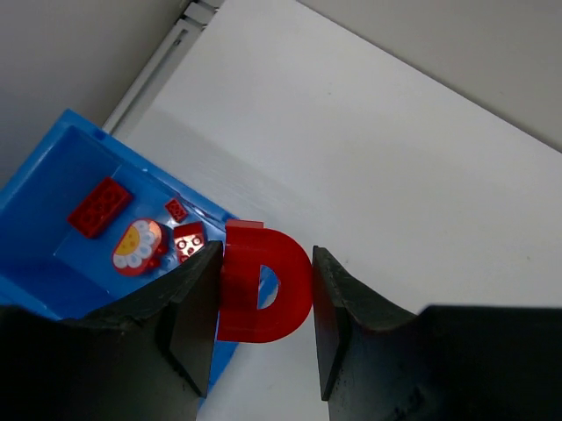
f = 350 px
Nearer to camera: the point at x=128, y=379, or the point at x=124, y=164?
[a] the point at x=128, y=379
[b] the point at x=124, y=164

[a]

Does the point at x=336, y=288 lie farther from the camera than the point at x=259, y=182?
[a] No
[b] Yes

[a]

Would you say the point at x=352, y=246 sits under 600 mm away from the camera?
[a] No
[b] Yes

[b]

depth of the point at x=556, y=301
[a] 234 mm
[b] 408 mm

[b]

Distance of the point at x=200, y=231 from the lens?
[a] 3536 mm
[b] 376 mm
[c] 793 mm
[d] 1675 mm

[b]

